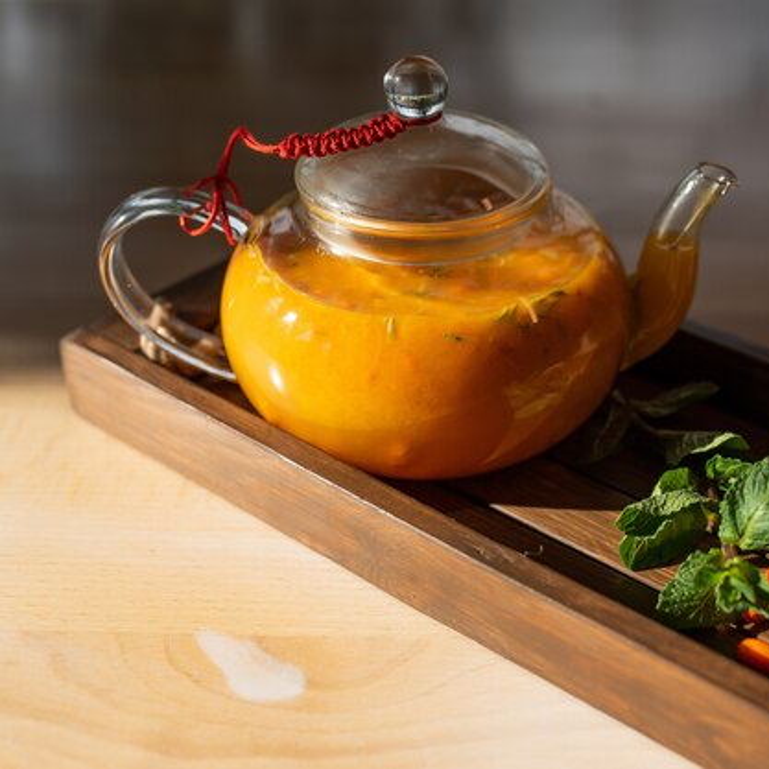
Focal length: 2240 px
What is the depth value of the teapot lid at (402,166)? 67.9cm.
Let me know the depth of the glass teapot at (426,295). 66.6cm.
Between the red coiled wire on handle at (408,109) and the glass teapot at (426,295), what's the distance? 5.8cm.
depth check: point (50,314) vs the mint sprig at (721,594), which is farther Point (50,314).
